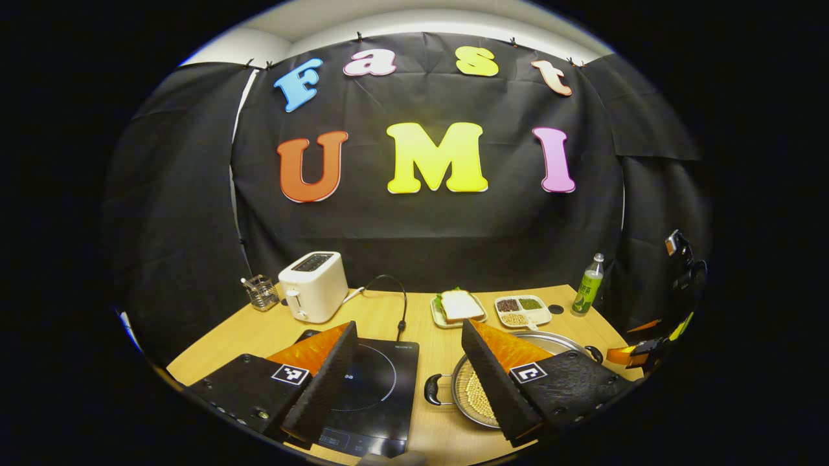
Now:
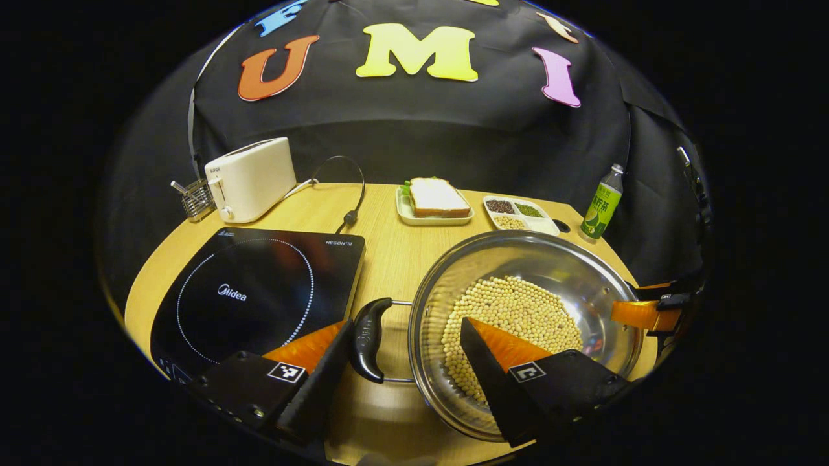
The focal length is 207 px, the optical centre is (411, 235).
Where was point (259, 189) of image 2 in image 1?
[327, 300]
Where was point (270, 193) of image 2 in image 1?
[334, 301]
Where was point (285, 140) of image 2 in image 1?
[338, 256]
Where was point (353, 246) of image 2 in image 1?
[413, 349]
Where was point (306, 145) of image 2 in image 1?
[351, 254]
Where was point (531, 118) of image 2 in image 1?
[534, 215]
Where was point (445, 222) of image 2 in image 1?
hidden
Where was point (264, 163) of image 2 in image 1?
[328, 279]
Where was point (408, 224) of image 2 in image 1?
[442, 328]
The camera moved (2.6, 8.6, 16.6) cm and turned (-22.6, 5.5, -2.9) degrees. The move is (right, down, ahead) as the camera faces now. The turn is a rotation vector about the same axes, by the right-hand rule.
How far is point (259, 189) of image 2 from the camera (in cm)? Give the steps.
In image 1: (327, 300)
Lens distortion: too large to triangulate
Depth by eye ≈ 31.9 cm
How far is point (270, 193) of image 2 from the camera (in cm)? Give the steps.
In image 1: (334, 301)
Lens distortion: too large to triangulate
Depth by eye ≈ 36.0 cm
